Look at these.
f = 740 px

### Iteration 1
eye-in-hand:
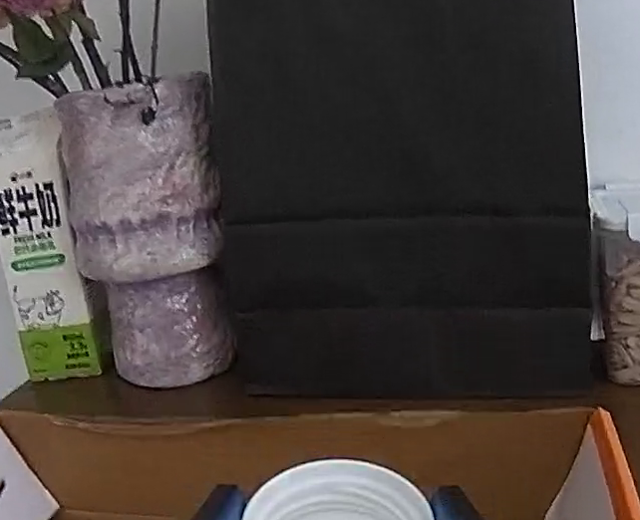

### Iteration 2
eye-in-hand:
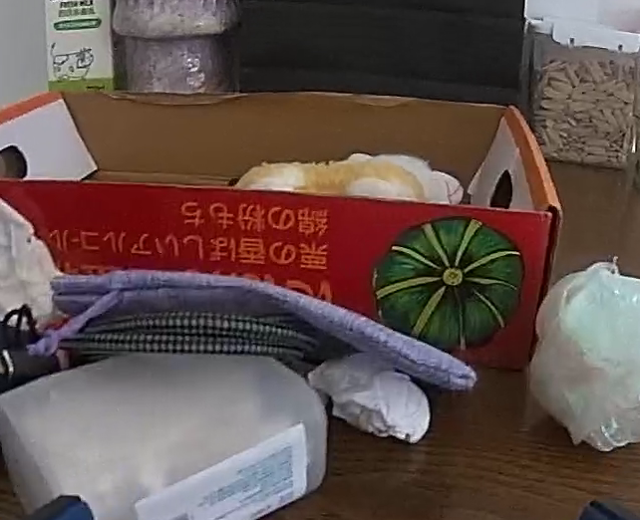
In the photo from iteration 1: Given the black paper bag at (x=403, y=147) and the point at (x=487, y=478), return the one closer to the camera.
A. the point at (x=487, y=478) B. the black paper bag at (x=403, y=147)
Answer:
A.
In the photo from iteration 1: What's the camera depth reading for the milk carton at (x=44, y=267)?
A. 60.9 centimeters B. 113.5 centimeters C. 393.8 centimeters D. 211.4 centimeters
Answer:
A.
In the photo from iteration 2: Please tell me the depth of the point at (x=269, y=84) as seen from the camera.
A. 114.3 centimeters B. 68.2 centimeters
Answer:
B.
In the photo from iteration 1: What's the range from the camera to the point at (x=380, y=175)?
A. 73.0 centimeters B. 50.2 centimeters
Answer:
B.
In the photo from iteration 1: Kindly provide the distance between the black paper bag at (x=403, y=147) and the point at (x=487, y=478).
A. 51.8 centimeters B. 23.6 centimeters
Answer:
B.
